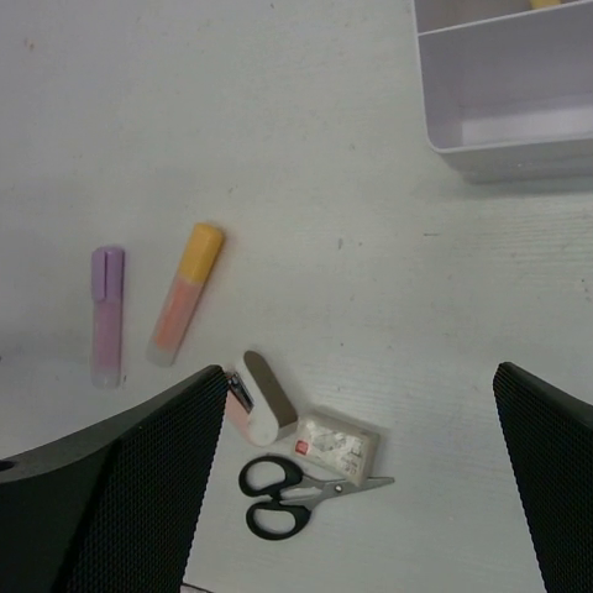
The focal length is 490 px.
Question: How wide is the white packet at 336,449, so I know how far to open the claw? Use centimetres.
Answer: About 3 centimetres

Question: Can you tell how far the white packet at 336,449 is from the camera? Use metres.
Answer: About 0.32 metres

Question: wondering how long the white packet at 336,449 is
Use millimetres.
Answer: About 55 millimetres

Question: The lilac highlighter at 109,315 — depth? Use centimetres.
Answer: About 40 centimetres

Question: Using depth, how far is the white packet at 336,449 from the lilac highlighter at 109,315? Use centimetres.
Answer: About 23 centimetres

